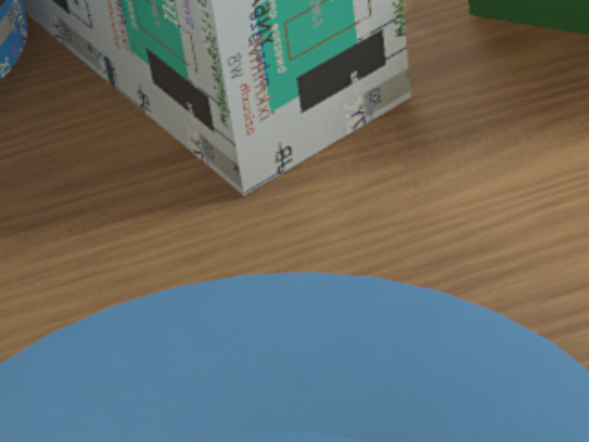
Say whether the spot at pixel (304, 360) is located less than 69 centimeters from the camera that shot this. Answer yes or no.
Yes.

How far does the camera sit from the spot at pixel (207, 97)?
~50.5 centimeters.

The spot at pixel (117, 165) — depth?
~53.2 centimeters.

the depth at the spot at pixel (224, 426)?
~45.6 centimeters.

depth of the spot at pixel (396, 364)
~45.5 centimeters.

